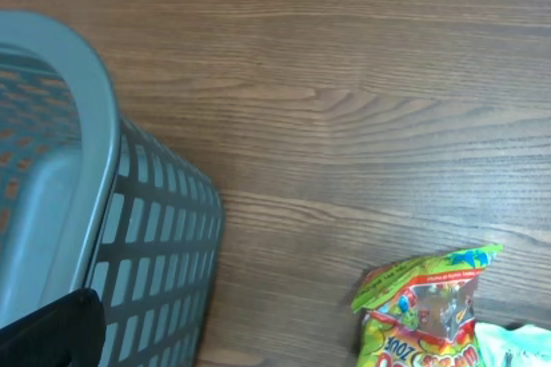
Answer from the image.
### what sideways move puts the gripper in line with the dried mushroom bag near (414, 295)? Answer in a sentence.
Lining my fingers up with the dried mushroom bag near (414, 295) takes a sideways move of 7.8 centimetres to the right.

